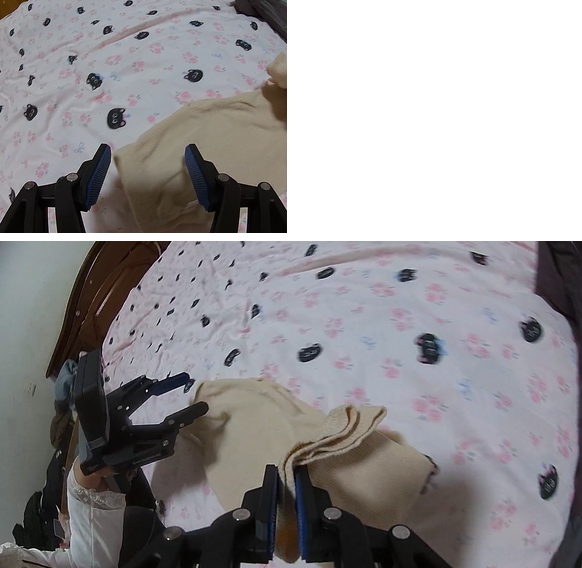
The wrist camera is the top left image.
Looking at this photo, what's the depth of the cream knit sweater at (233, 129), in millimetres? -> around 159 millimetres
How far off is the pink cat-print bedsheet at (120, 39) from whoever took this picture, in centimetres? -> around 29.7 centimetres
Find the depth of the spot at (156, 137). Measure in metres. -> around 0.160 metres
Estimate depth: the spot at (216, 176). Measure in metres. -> around 0.076 metres
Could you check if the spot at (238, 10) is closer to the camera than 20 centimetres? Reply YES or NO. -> NO
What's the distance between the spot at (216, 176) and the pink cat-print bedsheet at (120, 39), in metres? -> around 0.311 metres
